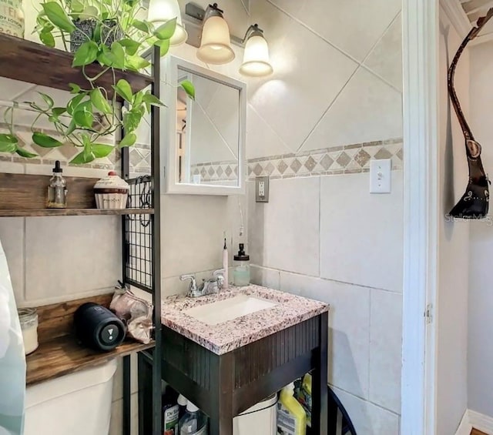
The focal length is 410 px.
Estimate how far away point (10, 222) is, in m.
1.087
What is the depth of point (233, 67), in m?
1.672
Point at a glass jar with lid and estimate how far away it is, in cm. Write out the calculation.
Location: (28, 328)
Endpoints: (27, 308), (31, 353)
Size in pixels = √((31 - 27)² + (353 - 308)²) = 45 px
True size ≈ 11.3 cm
Distance = focal length · true size / size in pixels = 410 · 11.3 / 45 = 103.0 cm
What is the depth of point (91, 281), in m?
1.241
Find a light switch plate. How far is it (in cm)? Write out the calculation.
Location: (380, 175)
Endpoints: (379, 192), (383, 158)
Size in pixels = √((383 - 379)² + (192 - 158)²) = 34 px
True size ≈ 11.2 cm
Distance = focal length · true size / size in pixels = 410 · 11.2 / 34 = 135.1 cm
